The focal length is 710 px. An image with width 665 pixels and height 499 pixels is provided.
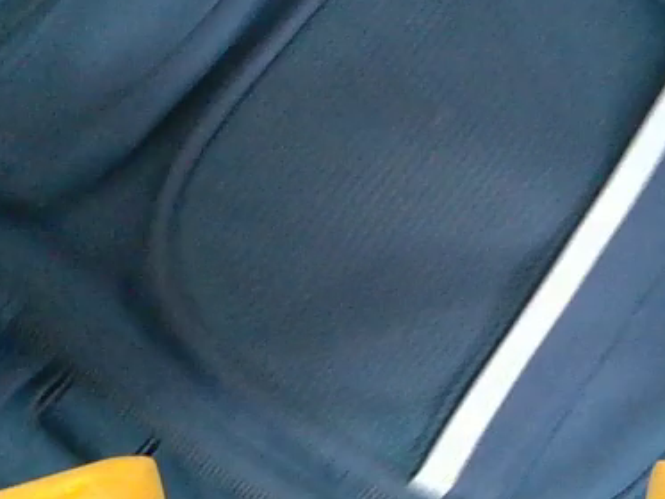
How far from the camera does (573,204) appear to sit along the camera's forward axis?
0.690 feet

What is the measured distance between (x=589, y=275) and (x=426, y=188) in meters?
0.054

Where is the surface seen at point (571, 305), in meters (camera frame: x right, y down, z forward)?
(0.069, 0.016, 0.199)

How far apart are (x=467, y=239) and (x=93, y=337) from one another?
0.102 metres

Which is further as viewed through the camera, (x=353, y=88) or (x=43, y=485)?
(x=353, y=88)

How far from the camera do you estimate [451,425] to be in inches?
7.33

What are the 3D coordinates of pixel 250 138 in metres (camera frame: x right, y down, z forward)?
(-0.022, -0.031, 0.195)

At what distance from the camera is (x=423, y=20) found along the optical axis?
0.721 ft

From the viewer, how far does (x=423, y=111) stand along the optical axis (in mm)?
212

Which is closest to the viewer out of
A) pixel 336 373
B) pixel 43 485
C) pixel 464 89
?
pixel 43 485

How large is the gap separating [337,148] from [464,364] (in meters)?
0.070

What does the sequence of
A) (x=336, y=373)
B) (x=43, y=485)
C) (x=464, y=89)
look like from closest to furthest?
(x=43, y=485) < (x=336, y=373) < (x=464, y=89)

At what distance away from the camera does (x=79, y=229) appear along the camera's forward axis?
0.592 feet

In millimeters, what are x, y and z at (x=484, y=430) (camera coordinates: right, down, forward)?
(41, 49, 188)

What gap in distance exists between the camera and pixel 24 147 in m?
0.179

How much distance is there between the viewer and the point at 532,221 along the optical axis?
0.206 metres

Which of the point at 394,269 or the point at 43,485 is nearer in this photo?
the point at 43,485

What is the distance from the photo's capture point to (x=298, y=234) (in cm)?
19.1

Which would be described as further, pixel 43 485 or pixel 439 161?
pixel 439 161

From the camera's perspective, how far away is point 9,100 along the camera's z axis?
7.19 inches

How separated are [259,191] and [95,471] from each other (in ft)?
0.368

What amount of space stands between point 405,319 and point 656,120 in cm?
10.4

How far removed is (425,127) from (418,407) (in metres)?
0.082
